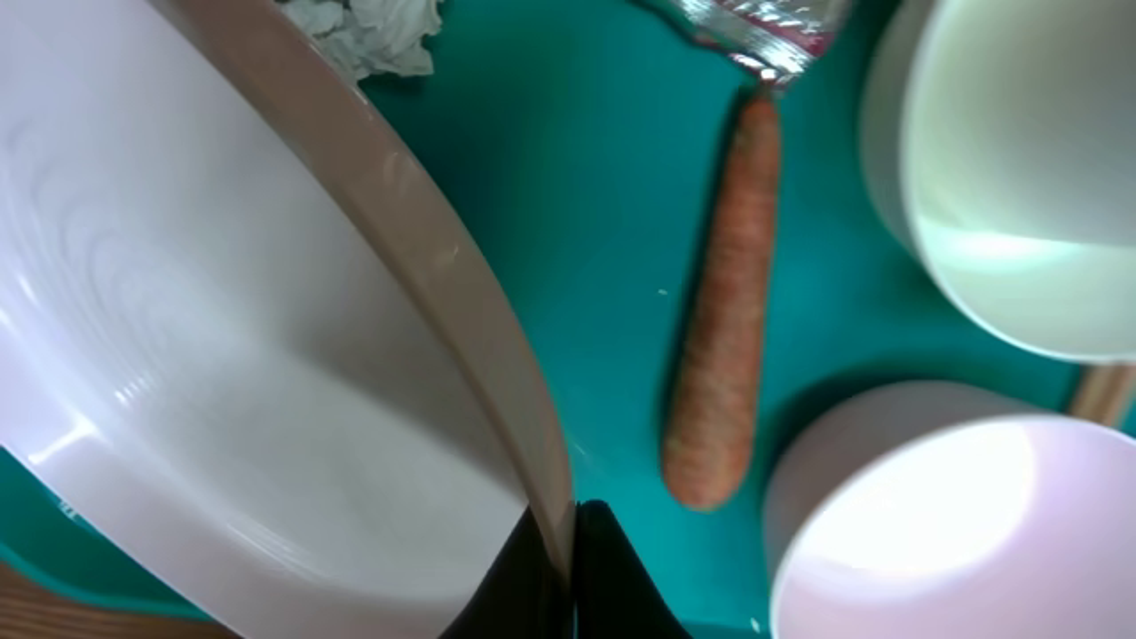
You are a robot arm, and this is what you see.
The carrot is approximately 0.020 meters in width.
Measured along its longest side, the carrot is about 0.120 meters.
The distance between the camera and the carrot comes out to 0.173 meters.
